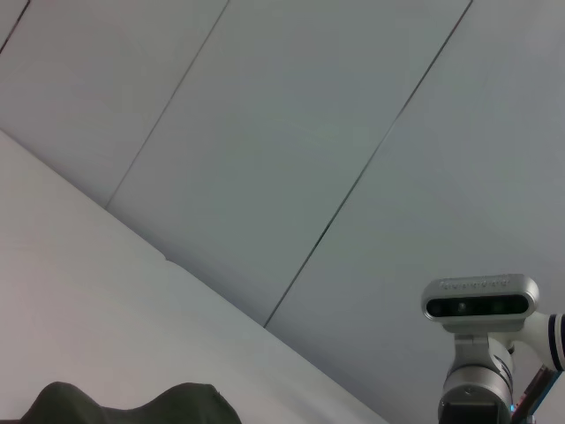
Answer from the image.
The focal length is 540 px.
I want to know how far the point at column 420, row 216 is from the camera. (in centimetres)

roughly 90.6 centimetres

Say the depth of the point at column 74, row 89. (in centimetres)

roughly 110.9 centimetres

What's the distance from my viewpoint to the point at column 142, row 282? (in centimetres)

roughly 76.9 centimetres

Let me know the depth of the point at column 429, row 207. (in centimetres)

roughly 90.3 centimetres

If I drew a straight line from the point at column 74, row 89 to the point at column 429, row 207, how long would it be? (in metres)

roughly 0.741 metres

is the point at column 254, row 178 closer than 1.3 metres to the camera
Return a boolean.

true

